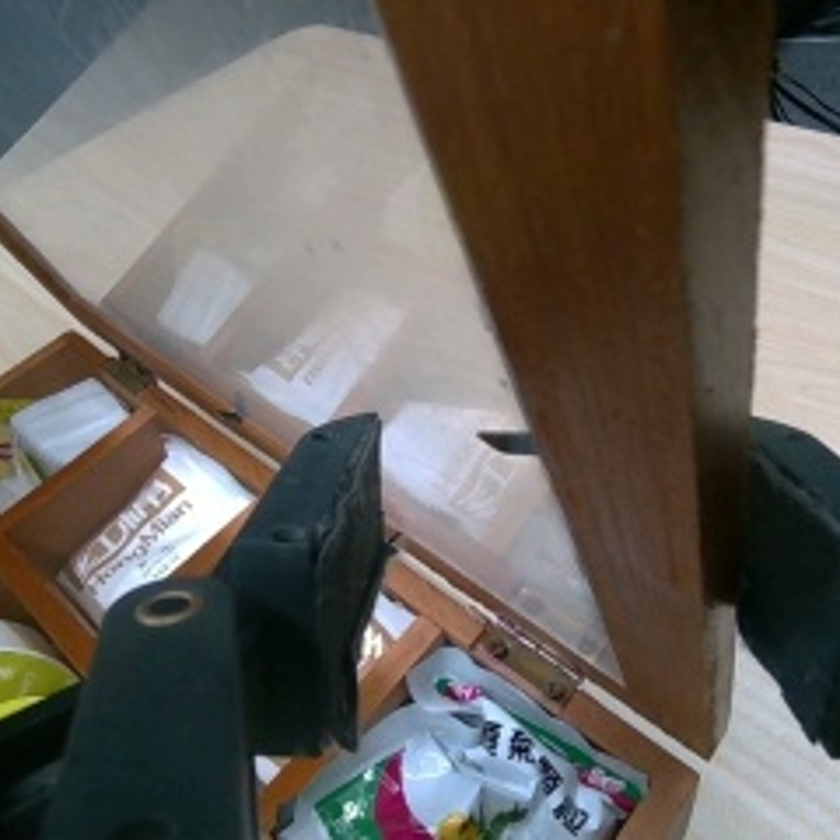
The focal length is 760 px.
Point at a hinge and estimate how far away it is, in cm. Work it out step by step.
Location: (523, 656)
Edge pixels: (483, 631), (571, 694)
Span in the image = √((571 - 483)² + (694 - 631)²) = 108 px
Real span ≈ 2.5 cm
Distance = focal length × real span / span in the image = 760 × 2.5 / 108 = 17.6 cm
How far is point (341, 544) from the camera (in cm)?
7.5
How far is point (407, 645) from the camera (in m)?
0.177
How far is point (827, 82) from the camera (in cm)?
161.0
